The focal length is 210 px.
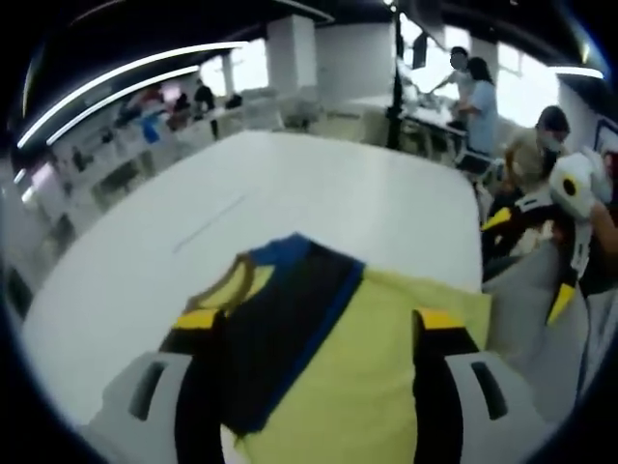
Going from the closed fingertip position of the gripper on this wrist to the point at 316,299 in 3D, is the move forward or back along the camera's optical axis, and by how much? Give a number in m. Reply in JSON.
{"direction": "forward", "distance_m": 0.156}

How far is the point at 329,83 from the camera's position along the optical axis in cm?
393.3

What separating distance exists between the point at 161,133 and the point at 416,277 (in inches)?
85.13

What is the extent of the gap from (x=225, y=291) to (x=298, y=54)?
440.7 cm

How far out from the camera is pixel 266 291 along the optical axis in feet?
0.972

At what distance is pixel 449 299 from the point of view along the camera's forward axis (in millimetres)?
260

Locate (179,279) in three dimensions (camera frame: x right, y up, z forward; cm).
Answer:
(-25.6, -9.9, 31.3)

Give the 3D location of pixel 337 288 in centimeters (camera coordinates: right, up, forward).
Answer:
(3.1, -8.9, 28.8)

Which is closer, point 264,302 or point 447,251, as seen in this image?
point 264,302

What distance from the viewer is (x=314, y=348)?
22.9 centimetres

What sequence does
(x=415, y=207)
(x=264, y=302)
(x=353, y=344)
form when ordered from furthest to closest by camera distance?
(x=415, y=207), (x=264, y=302), (x=353, y=344)

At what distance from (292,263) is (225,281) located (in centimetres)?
11.8

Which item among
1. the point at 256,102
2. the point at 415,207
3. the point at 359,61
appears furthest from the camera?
the point at 359,61

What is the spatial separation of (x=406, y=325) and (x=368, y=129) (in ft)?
7.298

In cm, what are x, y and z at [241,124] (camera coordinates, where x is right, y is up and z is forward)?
(-81.9, 113.1, 197.1)

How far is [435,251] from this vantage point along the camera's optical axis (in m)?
0.340

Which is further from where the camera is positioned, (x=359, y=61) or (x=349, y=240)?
(x=359, y=61)

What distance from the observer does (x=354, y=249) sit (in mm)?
360

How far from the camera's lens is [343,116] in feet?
14.230

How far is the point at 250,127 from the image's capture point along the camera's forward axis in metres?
2.064

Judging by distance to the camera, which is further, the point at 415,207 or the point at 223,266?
the point at 415,207

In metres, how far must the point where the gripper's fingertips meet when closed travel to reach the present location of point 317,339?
0.148

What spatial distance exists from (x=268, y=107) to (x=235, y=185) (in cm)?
215.3

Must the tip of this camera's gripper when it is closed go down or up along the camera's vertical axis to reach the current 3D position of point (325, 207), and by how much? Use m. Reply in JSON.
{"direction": "up", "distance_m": 0.093}

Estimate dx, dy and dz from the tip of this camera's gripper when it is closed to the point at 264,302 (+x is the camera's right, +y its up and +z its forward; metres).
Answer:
(-0.074, -0.060, 0.158)

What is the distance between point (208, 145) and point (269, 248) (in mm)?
2242

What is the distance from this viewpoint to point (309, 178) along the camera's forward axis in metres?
0.566
